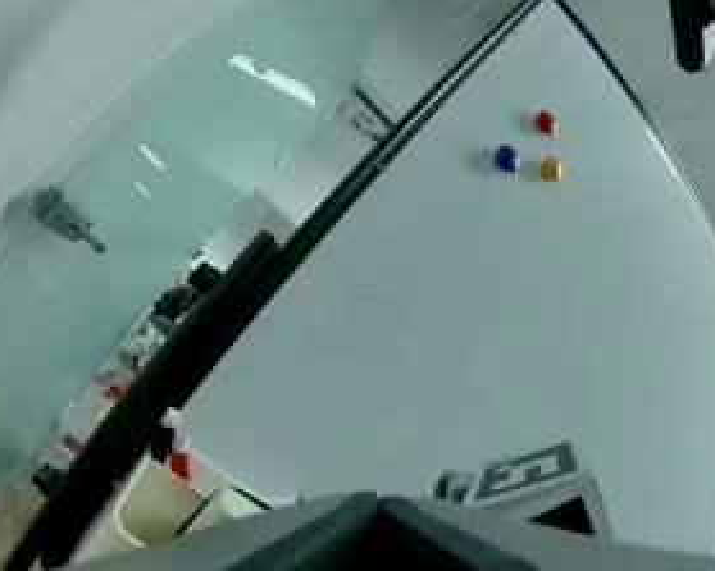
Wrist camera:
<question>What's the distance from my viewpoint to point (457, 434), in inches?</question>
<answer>It's about 13.3 in away.</answer>
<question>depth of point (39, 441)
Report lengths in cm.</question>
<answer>I'd estimate 111.9 cm.</answer>
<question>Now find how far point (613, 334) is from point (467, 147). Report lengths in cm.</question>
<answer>I'd say 29.7 cm.</answer>
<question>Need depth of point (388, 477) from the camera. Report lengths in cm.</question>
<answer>It's about 31.1 cm away.</answer>
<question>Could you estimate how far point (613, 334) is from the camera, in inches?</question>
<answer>16.8 in from the camera.</answer>
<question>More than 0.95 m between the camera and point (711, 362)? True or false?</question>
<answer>false</answer>
